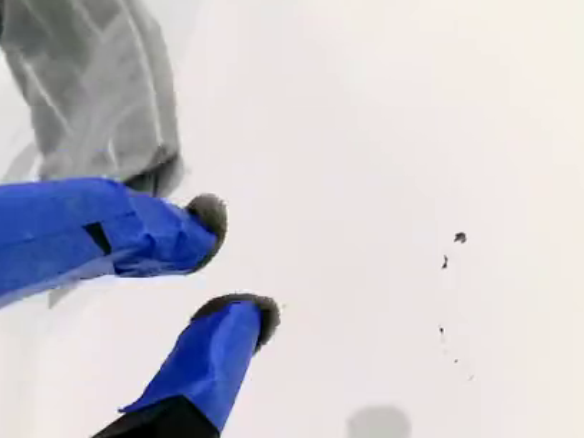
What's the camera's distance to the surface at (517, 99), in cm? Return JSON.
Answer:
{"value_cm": 20}
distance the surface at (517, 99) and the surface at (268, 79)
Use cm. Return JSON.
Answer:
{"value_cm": 13}
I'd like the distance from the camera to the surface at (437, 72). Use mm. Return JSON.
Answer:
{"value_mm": 230}
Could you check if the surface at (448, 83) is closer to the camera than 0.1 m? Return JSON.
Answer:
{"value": false}
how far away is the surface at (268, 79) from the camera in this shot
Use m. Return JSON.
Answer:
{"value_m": 0.30}
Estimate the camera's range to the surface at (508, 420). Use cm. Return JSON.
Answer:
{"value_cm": 16}
